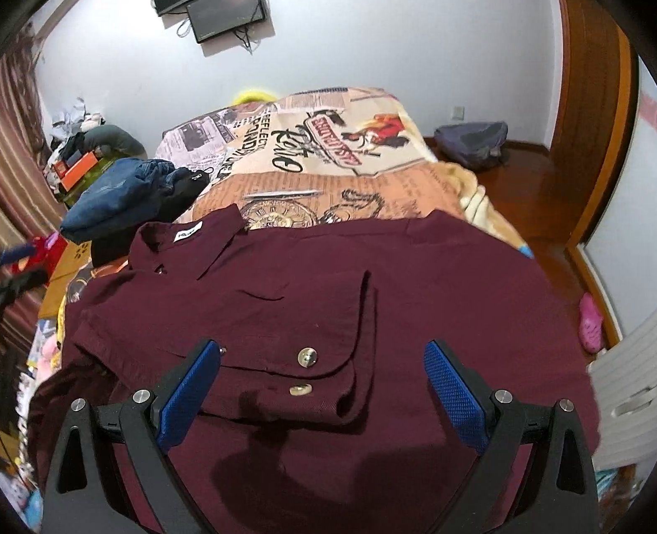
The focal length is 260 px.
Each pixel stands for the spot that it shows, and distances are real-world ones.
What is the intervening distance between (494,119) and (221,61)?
1734 mm

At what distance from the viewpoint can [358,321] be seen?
0.16m

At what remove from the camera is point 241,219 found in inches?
12.51

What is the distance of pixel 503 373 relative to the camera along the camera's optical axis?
0.441 ft

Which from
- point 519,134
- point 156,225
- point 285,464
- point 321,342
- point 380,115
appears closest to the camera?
point 285,464

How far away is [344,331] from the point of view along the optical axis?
15.5cm

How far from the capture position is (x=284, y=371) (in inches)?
5.71

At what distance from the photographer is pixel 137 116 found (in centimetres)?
112.9

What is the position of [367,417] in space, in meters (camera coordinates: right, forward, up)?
(0.023, 0.127, -0.085)

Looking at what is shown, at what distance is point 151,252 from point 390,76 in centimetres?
147.6

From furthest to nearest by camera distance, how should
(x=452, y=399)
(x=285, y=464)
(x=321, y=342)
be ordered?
(x=321, y=342), (x=285, y=464), (x=452, y=399)

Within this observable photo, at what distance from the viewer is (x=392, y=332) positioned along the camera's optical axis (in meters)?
0.16

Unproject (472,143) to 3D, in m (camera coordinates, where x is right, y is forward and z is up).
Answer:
(0.782, 1.116, 0.668)

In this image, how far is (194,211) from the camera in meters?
0.39

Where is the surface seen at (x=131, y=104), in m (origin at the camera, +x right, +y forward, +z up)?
(-1.268, 1.047, 1.084)

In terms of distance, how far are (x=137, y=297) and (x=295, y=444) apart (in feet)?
0.86

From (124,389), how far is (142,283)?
6.06 inches

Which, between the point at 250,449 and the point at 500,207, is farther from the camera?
the point at 500,207

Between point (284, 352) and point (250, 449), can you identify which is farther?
point (284, 352)

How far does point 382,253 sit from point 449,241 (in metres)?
0.06

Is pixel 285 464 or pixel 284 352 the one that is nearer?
pixel 285 464

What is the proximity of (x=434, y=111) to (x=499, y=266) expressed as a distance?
153.6 centimetres

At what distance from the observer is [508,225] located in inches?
11.59
